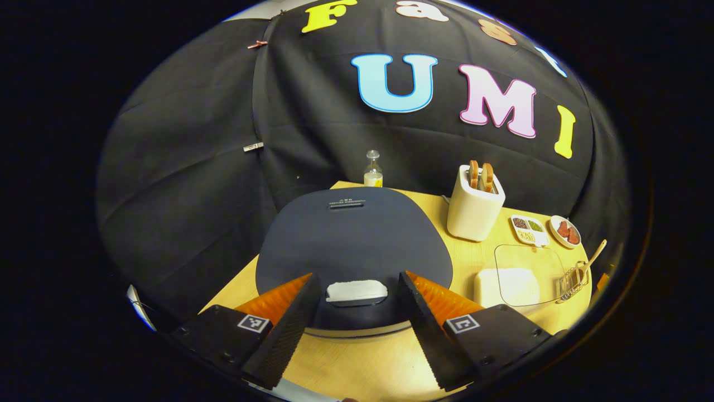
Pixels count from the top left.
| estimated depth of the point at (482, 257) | 36.8 centimeters. |
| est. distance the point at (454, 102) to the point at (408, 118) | 19.7 centimeters. |
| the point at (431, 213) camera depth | 55.2 centimeters. |
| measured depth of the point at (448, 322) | 6.5 centimeters. |
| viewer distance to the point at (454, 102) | 47.0 centimeters. |
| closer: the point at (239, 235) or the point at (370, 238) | The point at (370, 238). |
